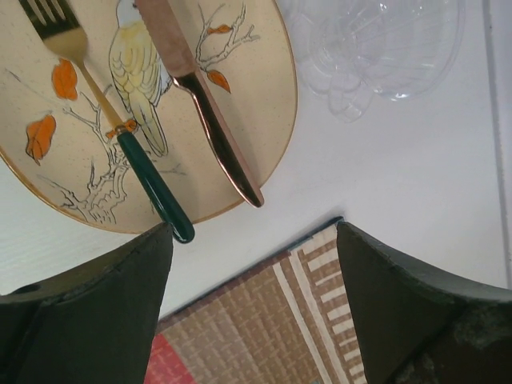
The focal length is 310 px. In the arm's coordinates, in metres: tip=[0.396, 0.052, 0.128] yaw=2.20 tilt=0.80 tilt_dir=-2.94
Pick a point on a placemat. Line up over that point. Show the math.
Placemat: pixel (276, 326)
Spot straight below the gripper: (207, 199)
Error right in the image ~ 0.068 m
Error up in the image ~ -0.137 m
Image right, in the arm's axes = (cos(yaw), sin(yaw)) = (cos(2.20), sin(2.20)) = (-0.589, 0.808)
Image up, in the arm's axes = (-sin(yaw), cos(yaw)) = (-0.808, -0.589)
Move = error right * image right + error up * image up = 0.068 * (-0.589, 0.808) + (-0.137) * (-0.808, -0.589) = (0.071, 0.136) m
New position = tip + move = (0.396, 0.052) + (0.071, 0.136) = (0.467, 0.188) m
Distance to move = sqrt(0.071**2 + 0.136**2) = 0.153 m
Already lined up (within 0.02 m)? 0.153 >= 0.02, so no
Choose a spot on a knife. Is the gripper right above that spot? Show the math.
Knife: pixel (158, 18)
Spot straight below the gripper: (207, 199)
Error right in the image ~ -0.029 m
Error up in the image ~ 0.118 m
Image right, in the arm's axes = (cos(yaw), sin(yaw)) = (cos(2.20), sin(2.20)) = (-0.589, 0.808)
Image up, in the arm's axes = (-sin(yaw), cos(yaw)) = (-0.808, -0.589)
Move = error right * image right + error up * image up = -0.029 * (-0.589, 0.808) + 0.118 * (-0.808, -0.589) = (-0.078, -0.093) m
New position = tip + move = (0.396, 0.052) + (-0.078, -0.093) = (0.318, -0.041) m
Distance to move = sqrt((-0.078)**2 + (-0.093)**2) = 0.121 m
Lined up (within 0.02 m)? 0.121 >= 0.02, so no
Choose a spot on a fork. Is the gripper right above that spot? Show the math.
Fork: pixel (58, 27)
Spot straight below the gripper: (207, 199)
Error right in the image ~ -0.086 m
Error up in the image ~ 0.111 m
Image right, in the arm's axes = (cos(yaw), sin(yaw)) = (cos(2.20), sin(2.20)) = (-0.589, 0.808)
Image up, in the arm's axes = (-sin(yaw), cos(yaw)) = (-0.808, -0.589)
Move = error right * image right + error up * image up = -0.086 * (-0.589, 0.808) + 0.111 * (-0.808, -0.589) = (-0.039, -0.135) m
New position = tip + move = (0.396, 0.052) + (-0.039, -0.135) = (0.357, -0.083) m
Distance to move = sqrt((-0.039)**2 + (-0.135)**2) = 0.141 m
Lined up (within 0.02 m)? 0.141 >= 0.02, so no
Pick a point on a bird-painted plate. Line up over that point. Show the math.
Bird-painted plate: pixel (59, 146)
Spot straight below the gripper: (207, 199)
Error right in the image ~ -0.093 m
Error up in the image ~ 0.040 m
Image right, in the arm's axes = (cos(yaw), sin(yaw)) = (cos(2.20), sin(2.20)) = (-0.589, 0.808)
Image up, in the arm's axes = (-sin(yaw), cos(yaw)) = (-0.808, -0.589)
Move = error right * image right + error up * image up = -0.093 * (-0.589, 0.808) + 0.040 * (-0.808, -0.589) = (0.022, -0.099) m
New position = tip + move = (0.396, 0.052) + (0.022, -0.099) = (0.418, -0.047) m
Distance to move = sqrt(0.022**2 + (-0.099)**2) = 0.101 m
Already lined up (within 0.02 m)? 0.101 >= 0.02, so no
